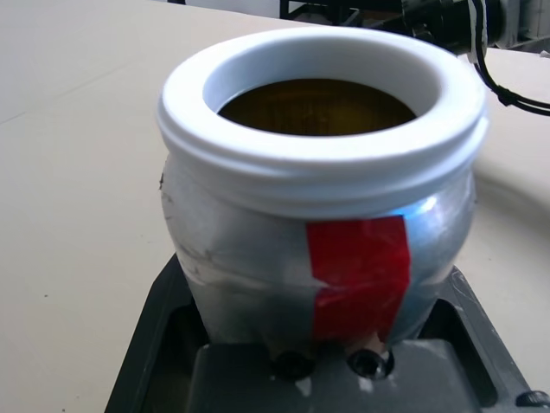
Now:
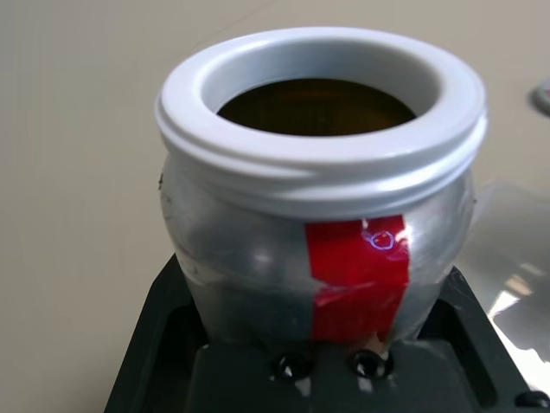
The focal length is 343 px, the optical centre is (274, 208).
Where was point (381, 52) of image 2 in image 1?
moved
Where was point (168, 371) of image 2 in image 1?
on the gripper
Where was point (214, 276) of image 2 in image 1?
on the gripper
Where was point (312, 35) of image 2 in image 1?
moved
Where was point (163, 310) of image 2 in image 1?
on the gripper
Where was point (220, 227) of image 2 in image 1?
moved
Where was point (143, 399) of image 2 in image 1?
on the gripper
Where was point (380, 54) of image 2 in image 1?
moved
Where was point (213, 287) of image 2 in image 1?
on the gripper
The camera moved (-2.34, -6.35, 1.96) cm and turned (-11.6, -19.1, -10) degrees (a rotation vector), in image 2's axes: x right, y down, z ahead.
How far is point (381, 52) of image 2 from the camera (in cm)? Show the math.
Same point in image 1: it moved, so can't triangulate
Depth ≈ 8.2 cm
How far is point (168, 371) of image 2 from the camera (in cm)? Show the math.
Same point in image 1: it moves with the camera, so can't triangulate
Depth ≈ 7.4 cm
